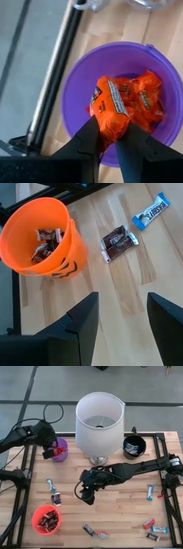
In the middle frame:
how far ahead along the gripper direction is the blue-and-white candy near x=152, y=211
(in cm) A rough figure will do. Reply in plain English.
Roughly 27 cm ahead of the tips.
Find: distance between gripper tips and the orange cup near x=57, y=259. (in cm) A rough figure will do. Reply in plain English.
Around 20 cm, I'd say.
Is the gripper's aim off the blue-and-white candy near x=152, y=211 by no more than 5 cm? Yes or no?
No
